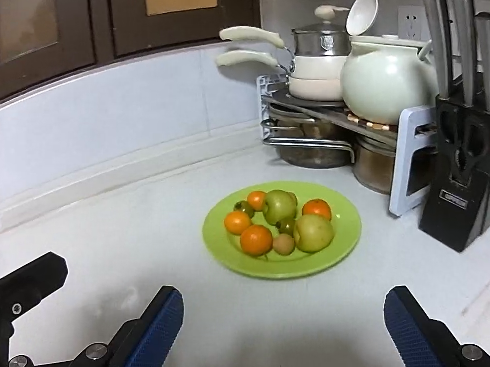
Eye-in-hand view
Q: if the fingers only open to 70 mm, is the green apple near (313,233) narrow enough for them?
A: Yes
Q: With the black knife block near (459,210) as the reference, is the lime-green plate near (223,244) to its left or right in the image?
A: Left
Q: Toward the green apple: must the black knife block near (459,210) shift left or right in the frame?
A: Left
